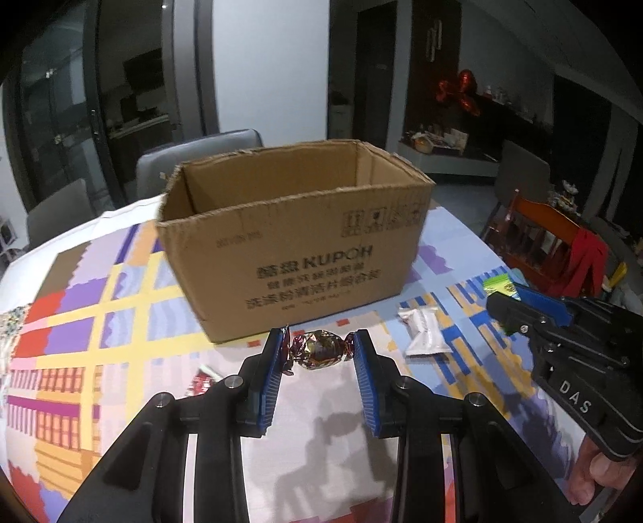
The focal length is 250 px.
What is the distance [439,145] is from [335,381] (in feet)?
8.004

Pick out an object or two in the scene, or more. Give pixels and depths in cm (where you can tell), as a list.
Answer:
- open cardboard box [293, 241]: 18.4 cm
- green packet [498, 287]: 14.1 cm
- red-and-white wrapper [203, 382]
- white wrapped snack [424, 331]: 23.0 cm
- dark foil twist-wrapped candy [322, 349]: 11.6 cm

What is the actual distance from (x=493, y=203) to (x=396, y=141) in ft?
4.208

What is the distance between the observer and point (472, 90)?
1725mm

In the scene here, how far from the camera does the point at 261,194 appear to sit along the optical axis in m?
0.296

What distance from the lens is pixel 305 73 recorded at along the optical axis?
98.0 cm

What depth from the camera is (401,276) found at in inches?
10.55

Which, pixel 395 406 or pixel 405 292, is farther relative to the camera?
pixel 405 292

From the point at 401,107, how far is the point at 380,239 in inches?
100.14

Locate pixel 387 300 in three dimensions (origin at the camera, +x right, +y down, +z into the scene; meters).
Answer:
(0.085, 0.033, 0.295)

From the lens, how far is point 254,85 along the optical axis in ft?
3.138

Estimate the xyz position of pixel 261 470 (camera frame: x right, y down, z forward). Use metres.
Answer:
(-0.049, 0.167, 0.157)

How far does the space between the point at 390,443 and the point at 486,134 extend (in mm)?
3319

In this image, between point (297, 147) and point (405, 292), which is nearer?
point (297, 147)

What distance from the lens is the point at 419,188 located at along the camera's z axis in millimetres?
188

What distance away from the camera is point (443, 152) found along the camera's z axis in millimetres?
2000

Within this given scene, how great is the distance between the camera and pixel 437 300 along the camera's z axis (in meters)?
0.294

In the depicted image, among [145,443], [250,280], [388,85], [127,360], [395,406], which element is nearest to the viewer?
[145,443]
